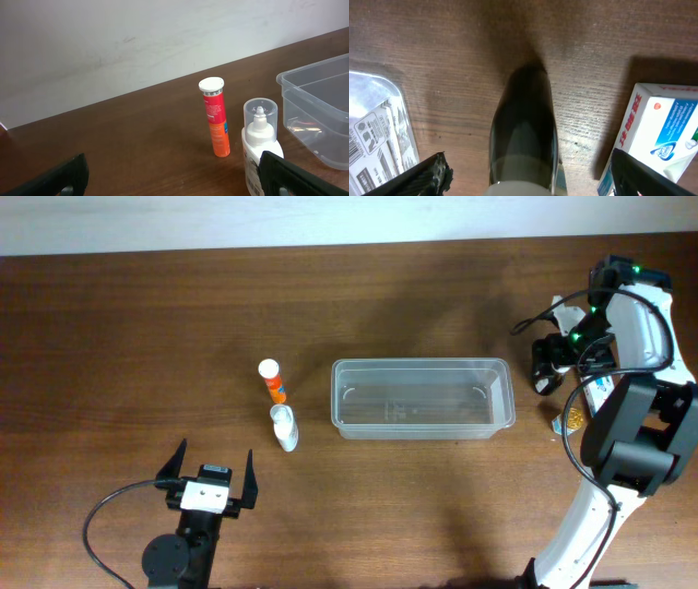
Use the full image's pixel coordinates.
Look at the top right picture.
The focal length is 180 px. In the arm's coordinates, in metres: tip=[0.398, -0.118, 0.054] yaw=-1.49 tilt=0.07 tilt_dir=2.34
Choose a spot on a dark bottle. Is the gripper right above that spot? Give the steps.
Dark bottle: at (524, 131)
Going straight down, the gripper lands at: (526, 104)
Offset right in the picture ≈ 0.001 m
Offset up in the picture ≈ 0.024 m (measured parallel to the ground, though from here the point appears below the landing spot)
Picture right, in the arm's axes = (cos(yaw), sin(yaw)) = (cos(-1.49), sin(-1.49)) = (0.081, -0.997)
Picture up, in the arm's axes = (-sin(yaw), cos(yaw)) = (0.997, 0.081)
Move = offset right × picture right + offset up × picture up = 0.001 × (0.081, -0.997) + 0.024 × (0.997, 0.081) = (0.024, 0.001) m
New position = tip + move = (0.398, -0.118) + (0.024, 0.001) = (0.422, -0.117) m
Length of the move = √(0.024² + 0.001²) = 0.024 m
Lined up (within 0.02 m)? 0.024 ≥ 0.02, so no
